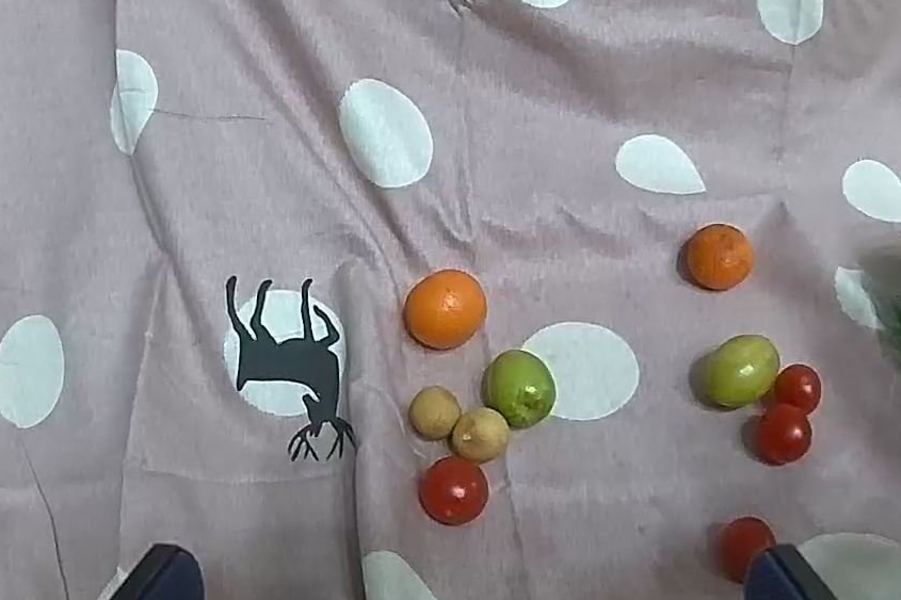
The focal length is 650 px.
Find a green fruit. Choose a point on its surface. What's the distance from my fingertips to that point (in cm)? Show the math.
Where the fingertips would meet: at (480, 536), depth ≈ 13.1 cm
Green fruit: at (518, 383), depth ≈ 31.2 cm
Ahead = object depth − fingertip depth = 31.2 − 13.1 = 18.1 cm
Right of the fingertips ≈ 1.8 cm
Down from the fingertips ≈ -2.7 cm
Total distance = √(ahead² + right² + down²) = √(18.1² + 1.8² + (-2.7)²) = 18.4 cm
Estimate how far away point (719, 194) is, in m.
0.411
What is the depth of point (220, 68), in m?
0.338
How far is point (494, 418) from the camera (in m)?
0.306
